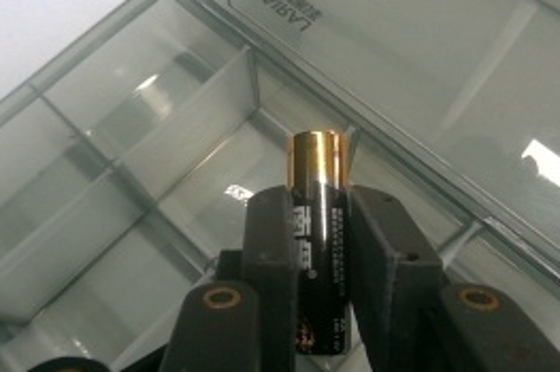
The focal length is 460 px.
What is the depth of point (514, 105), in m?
0.194
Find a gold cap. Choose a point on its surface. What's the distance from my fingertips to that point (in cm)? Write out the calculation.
Where the fingertips would meet: at (312, 232), depth ≈ 11.2 cm
Gold cap: at (318, 147), depth ≈ 9.9 cm
Ahead = object depth - fingertip depth = 9.9 - 11.2 = -1.3 cm
Right of the fingertips ≈ 0.0 cm
Down from the fingertips ≈ -1.9 cm
Distance = √(ahead² + right² + down²) = √((-1.3)² + 0.0² + (-1.9)²) = 2.3 cm
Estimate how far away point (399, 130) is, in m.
0.189
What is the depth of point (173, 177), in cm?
18.2
